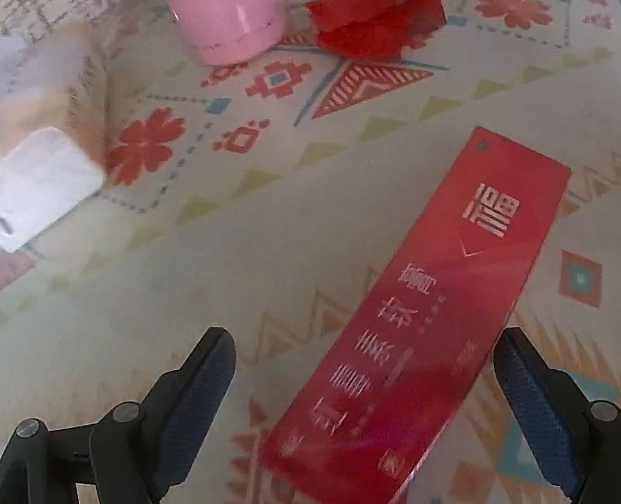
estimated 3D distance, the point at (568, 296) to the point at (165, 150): 20 cm.
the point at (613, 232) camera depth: 12 cm.
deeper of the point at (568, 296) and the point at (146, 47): The point at (146, 47).
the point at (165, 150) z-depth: 19 cm.
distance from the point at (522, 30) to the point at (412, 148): 12 cm.
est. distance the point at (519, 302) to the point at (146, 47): 31 cm.
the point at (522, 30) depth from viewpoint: 18 cm.
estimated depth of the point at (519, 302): 12 cm.
